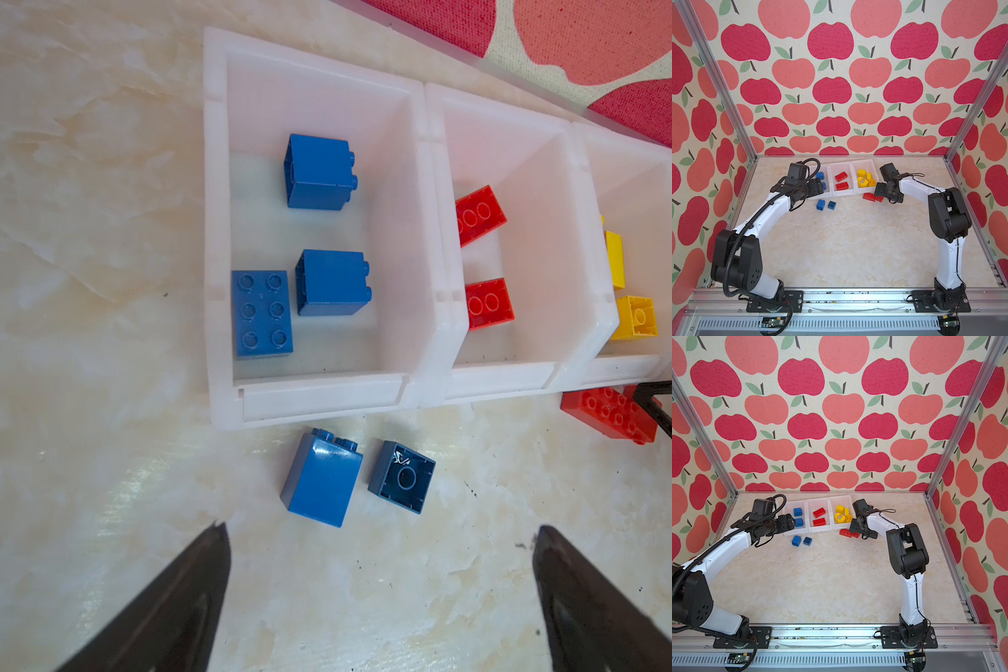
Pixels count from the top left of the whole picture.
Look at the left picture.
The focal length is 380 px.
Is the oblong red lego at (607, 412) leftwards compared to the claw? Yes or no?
no
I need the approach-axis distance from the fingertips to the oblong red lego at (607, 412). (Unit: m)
0.185 m
